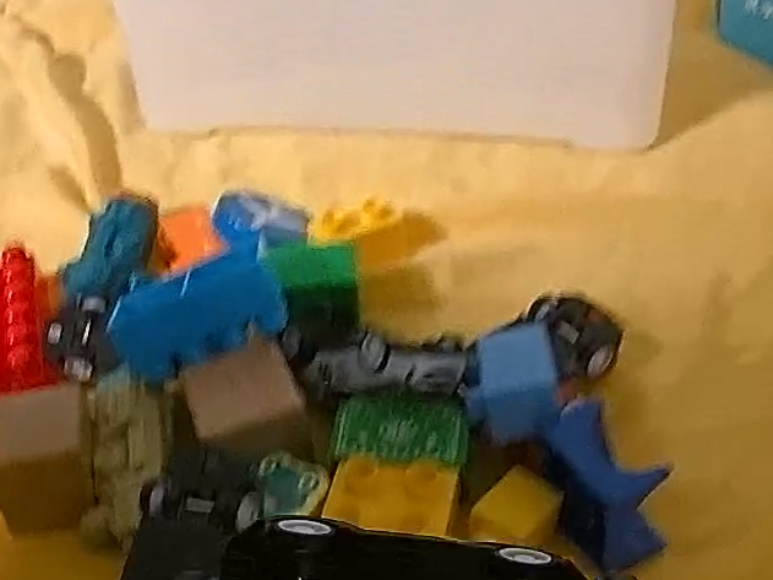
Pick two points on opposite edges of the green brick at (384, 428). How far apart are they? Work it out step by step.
Physical span ≈ 3.5 cm
Edges: (334, 425), (468, 433)
Span in the image = √((468 − 334)² + (433 − 425)²) = 134 px
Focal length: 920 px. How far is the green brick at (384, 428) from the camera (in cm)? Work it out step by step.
Depth = focal length × physical span / span in the image = 920 × 3.5 / 134 = 24.0 cm
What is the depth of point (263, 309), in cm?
25.4
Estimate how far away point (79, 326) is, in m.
0.29
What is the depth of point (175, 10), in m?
0.36
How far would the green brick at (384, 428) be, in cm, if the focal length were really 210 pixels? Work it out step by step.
Depth = focal length × physical span / span in the image = 210 × 3.5 / 134 = 5.5 cm
